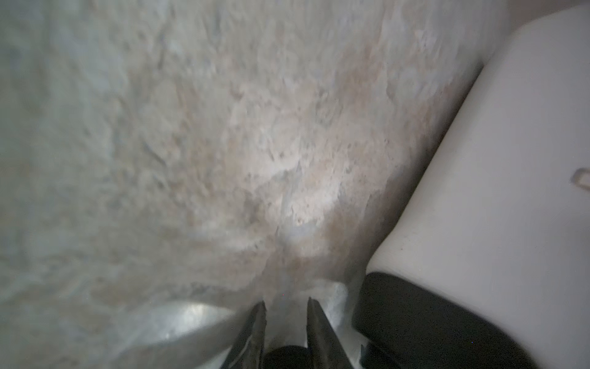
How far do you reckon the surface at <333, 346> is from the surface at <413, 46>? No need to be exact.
0.16 metres
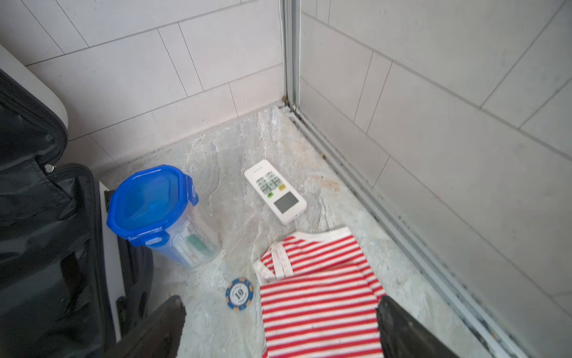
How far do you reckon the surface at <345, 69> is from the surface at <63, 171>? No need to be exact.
0.49 metres
